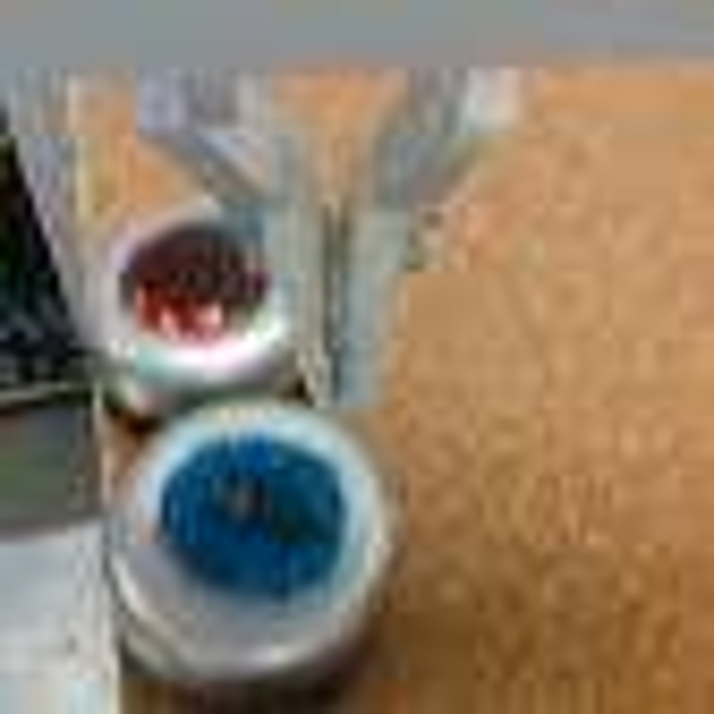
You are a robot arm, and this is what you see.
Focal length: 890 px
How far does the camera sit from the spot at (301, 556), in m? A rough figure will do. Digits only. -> 0.20
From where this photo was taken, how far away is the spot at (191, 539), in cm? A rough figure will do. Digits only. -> 20
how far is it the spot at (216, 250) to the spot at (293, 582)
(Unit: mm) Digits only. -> 100
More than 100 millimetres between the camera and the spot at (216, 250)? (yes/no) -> yes
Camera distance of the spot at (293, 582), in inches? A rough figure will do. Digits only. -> 8
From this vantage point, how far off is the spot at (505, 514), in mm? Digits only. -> 252
